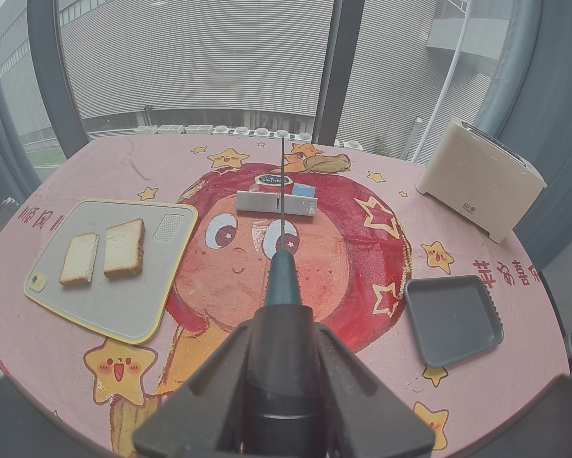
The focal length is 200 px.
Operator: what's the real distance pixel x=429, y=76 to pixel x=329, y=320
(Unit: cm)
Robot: 93.0
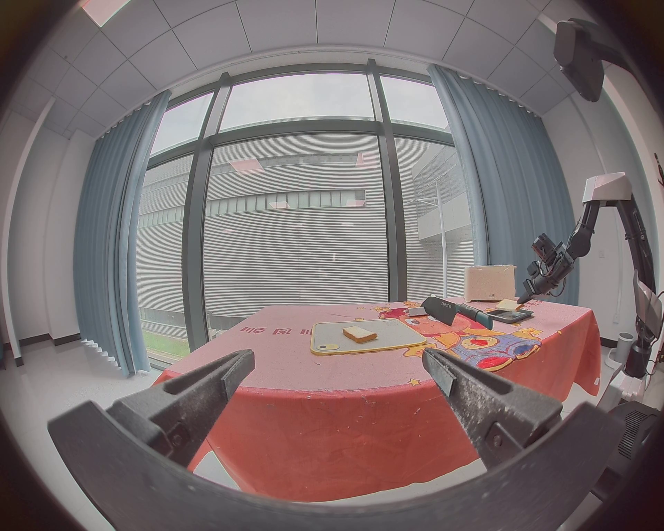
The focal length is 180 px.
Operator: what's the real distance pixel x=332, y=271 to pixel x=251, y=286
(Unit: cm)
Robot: 59.0
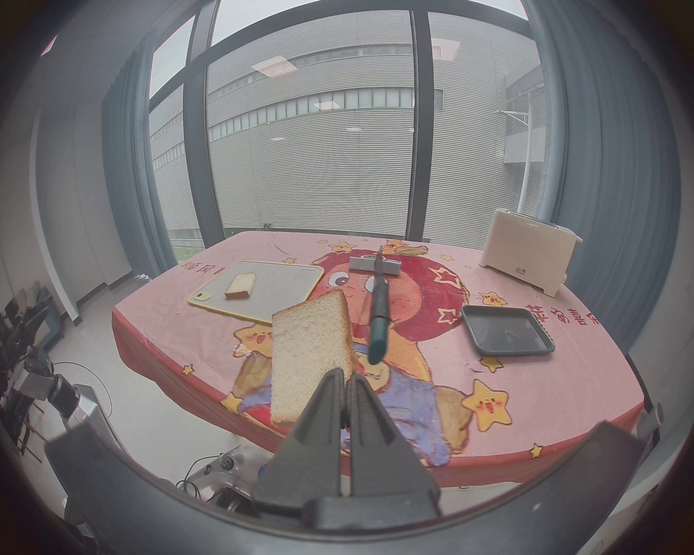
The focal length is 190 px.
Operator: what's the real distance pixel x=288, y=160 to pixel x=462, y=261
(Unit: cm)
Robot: 104.0
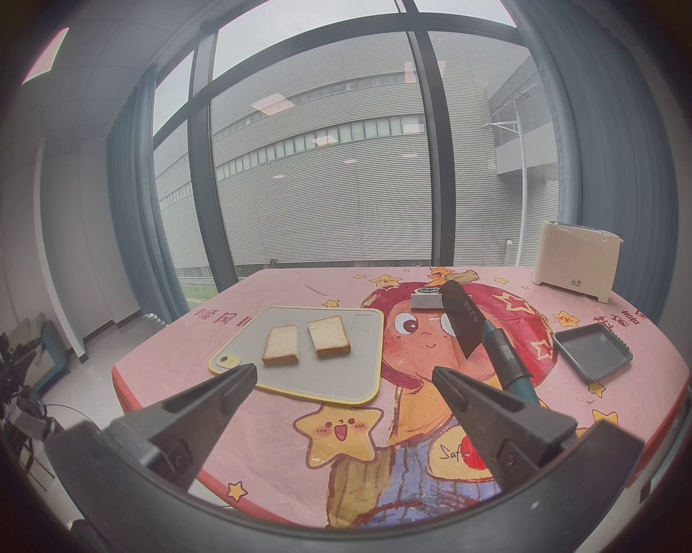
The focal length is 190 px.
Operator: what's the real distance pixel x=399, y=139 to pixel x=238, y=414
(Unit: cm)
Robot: 107.7
